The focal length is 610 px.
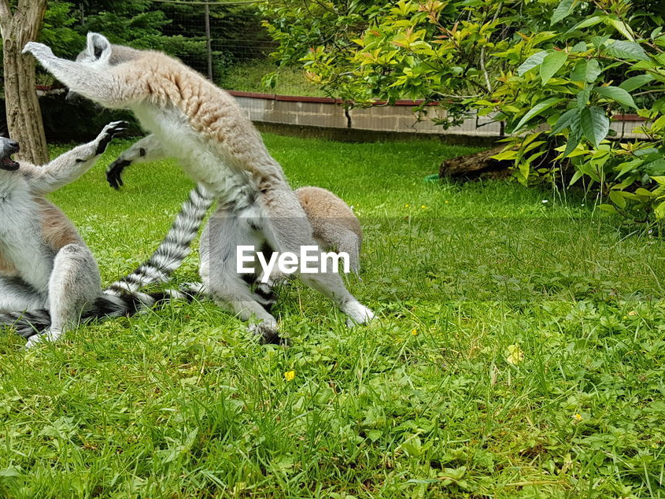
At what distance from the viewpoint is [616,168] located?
4129 mm

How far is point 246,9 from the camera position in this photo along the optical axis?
54.6 ft

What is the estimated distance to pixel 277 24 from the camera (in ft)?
31.1

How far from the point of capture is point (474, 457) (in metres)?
1.86

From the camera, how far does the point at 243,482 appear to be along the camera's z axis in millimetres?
1760

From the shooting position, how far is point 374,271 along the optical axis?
148 inches

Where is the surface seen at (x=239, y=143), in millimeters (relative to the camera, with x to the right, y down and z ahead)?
(-445, -510, 2964)

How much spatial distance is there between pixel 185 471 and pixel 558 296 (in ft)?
6.95

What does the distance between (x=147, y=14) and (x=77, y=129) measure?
10.0 ft

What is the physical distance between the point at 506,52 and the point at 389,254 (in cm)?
163

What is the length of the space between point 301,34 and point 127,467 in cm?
804

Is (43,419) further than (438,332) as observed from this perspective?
No

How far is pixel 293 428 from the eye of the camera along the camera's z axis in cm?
196

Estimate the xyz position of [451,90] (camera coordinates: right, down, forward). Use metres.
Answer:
(1.09, -1.45, 5.53)

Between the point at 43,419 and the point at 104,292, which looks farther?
the point at 104,292

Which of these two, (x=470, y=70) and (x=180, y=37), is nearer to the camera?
(x=470, y=70)

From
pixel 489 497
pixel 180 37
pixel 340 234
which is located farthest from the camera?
pixel 180 37

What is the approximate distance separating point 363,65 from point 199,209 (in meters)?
3.68

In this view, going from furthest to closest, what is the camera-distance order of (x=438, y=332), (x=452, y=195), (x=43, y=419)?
1. (x=452, y=195)
2. (x=438, y=332)
3. (x=43, y=419)

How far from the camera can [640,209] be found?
4.71m

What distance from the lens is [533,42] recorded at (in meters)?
3.78

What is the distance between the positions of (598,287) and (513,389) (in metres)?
1.29

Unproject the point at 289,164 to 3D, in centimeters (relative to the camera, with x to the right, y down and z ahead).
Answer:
(-76, -151, 1093)
